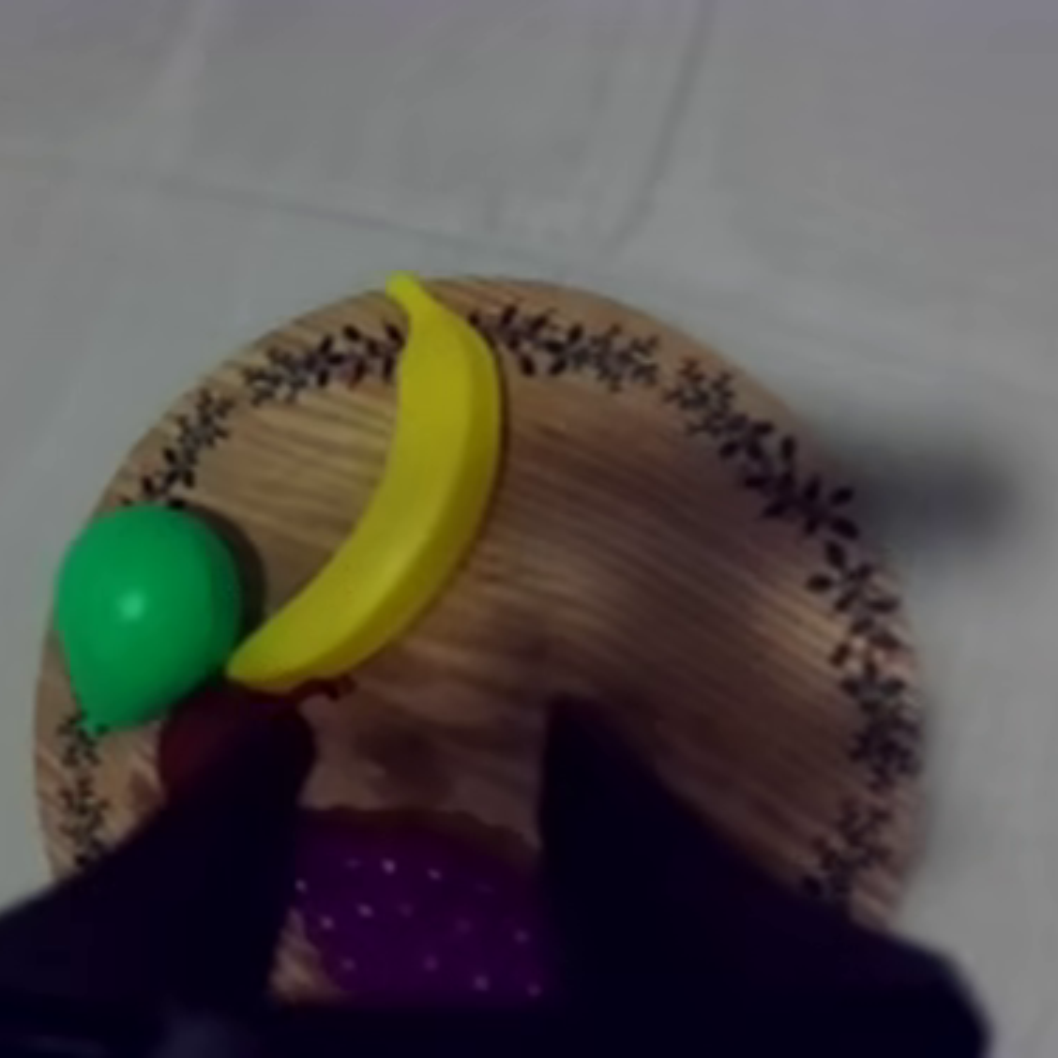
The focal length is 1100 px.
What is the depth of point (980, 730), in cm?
30.7
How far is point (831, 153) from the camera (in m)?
0.35
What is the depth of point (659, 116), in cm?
37.2
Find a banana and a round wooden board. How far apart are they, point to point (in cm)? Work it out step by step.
Banana: at (386, 572), depth ≈ 33.2 cm
Round wooden board: at (671, 592), depth ≈ 33.8 cm
Offset across the image ≈ 8.8 cm
Depth offset = 33.8 − 33.2 = 0.6 cm
Total distance = √(offset across the image² + depth offset²) = √(8.8² + 0.6²) = 8.8 cm
